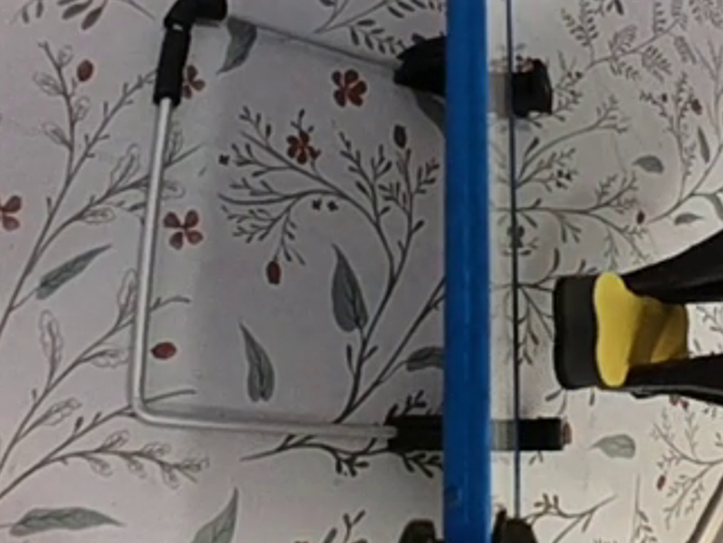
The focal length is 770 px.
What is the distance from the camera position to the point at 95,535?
0.224 metres

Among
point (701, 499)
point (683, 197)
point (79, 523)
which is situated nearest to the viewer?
point (79, 523)

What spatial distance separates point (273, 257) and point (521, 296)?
114 mm

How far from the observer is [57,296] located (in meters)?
0.233

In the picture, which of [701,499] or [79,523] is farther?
[701,499]

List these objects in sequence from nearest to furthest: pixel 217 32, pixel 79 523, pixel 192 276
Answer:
pixel 79 523 < pixel 192 276 < pixel 217 32

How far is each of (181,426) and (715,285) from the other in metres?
0.191

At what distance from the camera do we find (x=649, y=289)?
24.8cm

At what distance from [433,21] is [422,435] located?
18.2 cm

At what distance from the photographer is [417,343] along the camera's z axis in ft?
0.975

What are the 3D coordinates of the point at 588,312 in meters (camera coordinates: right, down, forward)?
(0.072, 0.014, 0.238)

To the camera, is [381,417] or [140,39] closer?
[140,39]

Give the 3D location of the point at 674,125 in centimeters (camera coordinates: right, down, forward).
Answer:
(18.2, -8.3, 41.4)

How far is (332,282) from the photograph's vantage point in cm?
28.3

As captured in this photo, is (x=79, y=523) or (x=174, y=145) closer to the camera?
(x=79, y=523)

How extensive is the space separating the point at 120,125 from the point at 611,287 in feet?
0.573

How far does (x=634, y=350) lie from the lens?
0.244m

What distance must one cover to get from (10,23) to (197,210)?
0.093 m

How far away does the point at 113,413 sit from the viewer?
23.5 cm

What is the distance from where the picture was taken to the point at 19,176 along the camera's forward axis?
0.763ft

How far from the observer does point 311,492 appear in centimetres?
26.3

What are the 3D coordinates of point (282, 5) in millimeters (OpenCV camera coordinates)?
(-33, -106, 295)

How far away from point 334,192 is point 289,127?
3.0 centimetres
